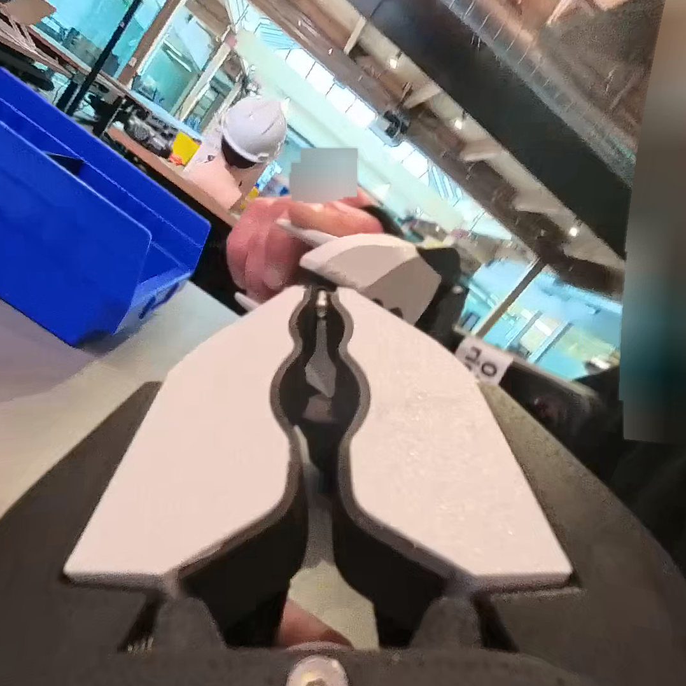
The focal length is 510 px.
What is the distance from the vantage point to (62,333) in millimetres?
347

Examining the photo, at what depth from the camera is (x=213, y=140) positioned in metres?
1.790

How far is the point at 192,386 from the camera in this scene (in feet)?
0.301

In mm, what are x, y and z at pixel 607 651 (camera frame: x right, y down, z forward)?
(28, 33, 58)

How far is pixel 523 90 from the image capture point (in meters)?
4.060

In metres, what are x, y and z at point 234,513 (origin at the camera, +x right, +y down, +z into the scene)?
(-0.015, 0.023, 0.070)

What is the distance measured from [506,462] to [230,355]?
2.10 inches

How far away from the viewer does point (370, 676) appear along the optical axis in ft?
0.166

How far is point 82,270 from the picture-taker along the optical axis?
13.05 inches

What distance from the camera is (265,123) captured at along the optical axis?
162.7 centimetres

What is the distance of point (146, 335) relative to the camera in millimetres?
451

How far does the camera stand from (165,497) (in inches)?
2.82

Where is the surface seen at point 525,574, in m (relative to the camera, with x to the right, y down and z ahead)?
(0.022, 0.028, 0.065)
